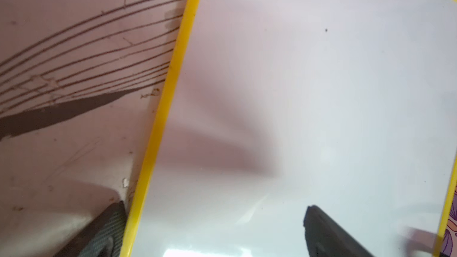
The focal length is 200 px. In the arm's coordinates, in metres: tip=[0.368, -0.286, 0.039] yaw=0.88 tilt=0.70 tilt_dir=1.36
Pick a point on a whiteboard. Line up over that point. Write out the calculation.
Whiteboard: at (321, 110)
Where the gripper would land: (195, 197)
Error right in the image ≈ 0.071 m
Error up in the image ≈ 0.042 m
Image right, in the arm's axes = (cos(yaw), sin(yaw)) = (cos(0.88), sin(0.88)) = (0.637, 0.771)
Image up, in the arm's axes = (-sin(yaw), cos(yaw)) = (-0.771, 0.637)
Move = error right · image right + error up · image up = 0.071 · (0.637, 0.771) + 0.042 · (-0.771, 0.637) = (0.013, 0.081) m
Goal = tip + move = (0.368, -0.286) + (0.013, 0.081) = (0.381, -0.205) m
Length of the move = √(0.013² + 0.081²) = 0.082 m
Lined up before the move (within 0.02 m)? 0.082 ≥ 0.02, so no
